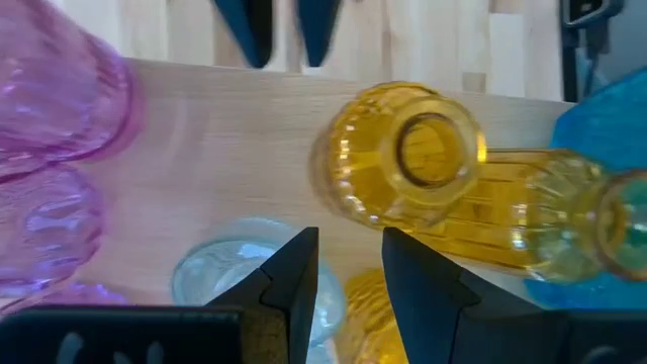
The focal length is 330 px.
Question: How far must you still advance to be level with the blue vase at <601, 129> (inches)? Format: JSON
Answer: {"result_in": 3.3}

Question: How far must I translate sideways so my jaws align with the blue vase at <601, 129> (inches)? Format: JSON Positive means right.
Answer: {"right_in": 5.7}

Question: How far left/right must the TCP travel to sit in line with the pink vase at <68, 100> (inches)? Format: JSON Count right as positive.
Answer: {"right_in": -4.2}

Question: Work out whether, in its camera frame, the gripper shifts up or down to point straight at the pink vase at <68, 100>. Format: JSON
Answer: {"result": "up"}

